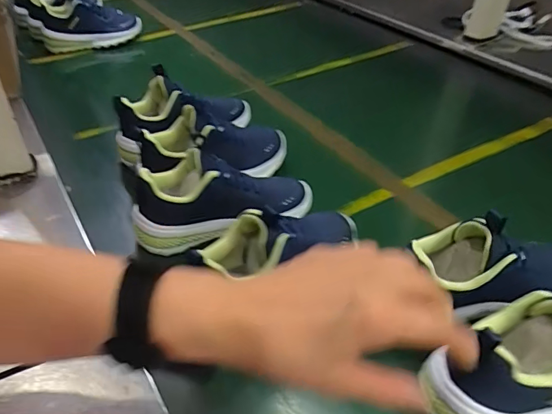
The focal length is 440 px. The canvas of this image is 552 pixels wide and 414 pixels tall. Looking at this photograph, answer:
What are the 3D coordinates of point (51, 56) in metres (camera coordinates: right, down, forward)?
(-0.474, -0.314, 0.893)

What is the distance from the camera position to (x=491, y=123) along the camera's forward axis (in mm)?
926

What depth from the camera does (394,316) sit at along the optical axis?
222mm

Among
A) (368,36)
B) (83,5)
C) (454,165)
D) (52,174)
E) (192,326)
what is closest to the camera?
(192,326)

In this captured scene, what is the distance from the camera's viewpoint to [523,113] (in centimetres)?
90.3

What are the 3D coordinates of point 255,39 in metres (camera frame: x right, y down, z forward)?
(-0.064, -0.442, 1.214)

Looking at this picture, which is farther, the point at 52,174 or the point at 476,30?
the point at 476,30

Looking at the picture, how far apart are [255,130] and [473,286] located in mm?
351

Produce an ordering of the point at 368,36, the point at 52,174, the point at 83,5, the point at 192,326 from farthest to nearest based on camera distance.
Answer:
1. the point at 368,36
2. the point at 83,5
3. the point at 52,174
4. the point at 192,326

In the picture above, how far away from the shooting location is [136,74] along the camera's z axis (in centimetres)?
95.8

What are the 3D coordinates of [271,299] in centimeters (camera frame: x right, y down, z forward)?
(-0.4, 4.9, 22.6)

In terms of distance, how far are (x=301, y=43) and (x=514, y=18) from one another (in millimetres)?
512

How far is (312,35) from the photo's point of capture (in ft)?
4.091

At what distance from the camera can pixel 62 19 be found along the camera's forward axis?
879mm

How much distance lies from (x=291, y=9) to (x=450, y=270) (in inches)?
37.59

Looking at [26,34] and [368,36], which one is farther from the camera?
[368,36]

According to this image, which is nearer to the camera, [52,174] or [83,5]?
[52,174]

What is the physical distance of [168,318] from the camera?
0.213 metres

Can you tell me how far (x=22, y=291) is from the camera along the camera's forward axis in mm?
221

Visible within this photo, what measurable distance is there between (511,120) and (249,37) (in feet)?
2.164

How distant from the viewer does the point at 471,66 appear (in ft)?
3.046

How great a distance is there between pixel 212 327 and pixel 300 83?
2.307 feet

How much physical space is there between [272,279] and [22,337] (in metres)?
0.143
